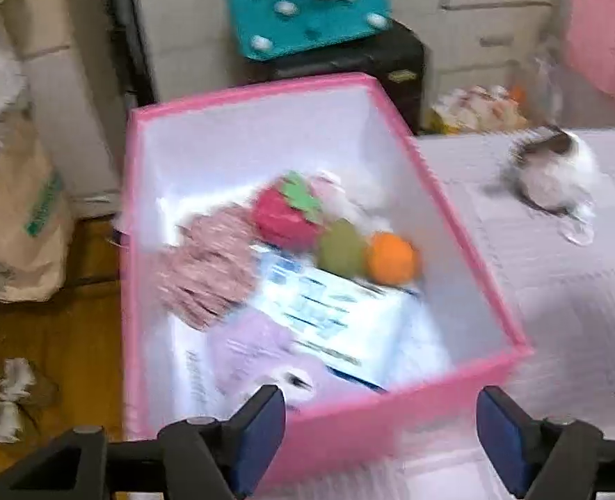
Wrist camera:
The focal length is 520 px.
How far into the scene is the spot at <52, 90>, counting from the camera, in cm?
111.8 cm
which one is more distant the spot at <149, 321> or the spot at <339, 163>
The spot at <339, 163>
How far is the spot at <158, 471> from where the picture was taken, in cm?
8.9 cm
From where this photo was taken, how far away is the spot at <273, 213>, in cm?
40.1 cm
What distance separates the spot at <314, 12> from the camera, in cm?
89.2 cm
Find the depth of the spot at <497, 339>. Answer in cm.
27.9 cm
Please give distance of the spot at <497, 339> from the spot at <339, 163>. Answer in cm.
26.0 cm
